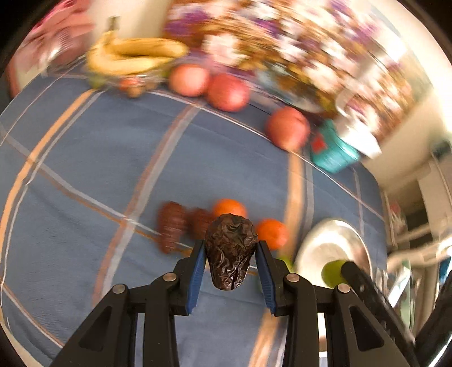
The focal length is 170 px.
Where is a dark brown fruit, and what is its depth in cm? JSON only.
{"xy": [171, 219], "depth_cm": 17.0}
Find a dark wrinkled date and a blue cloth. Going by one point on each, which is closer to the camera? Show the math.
Dark wrinkled date: at (231, 237), depth ≈ 10.2 cm
Blue cloth: at (80, 218), depth ≈ 15.1 cm
Depths: 10.2 < 15.1
Answer: dark wrinkled date
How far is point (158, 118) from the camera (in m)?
0.238
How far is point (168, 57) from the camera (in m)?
0.215
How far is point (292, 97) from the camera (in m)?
0.298
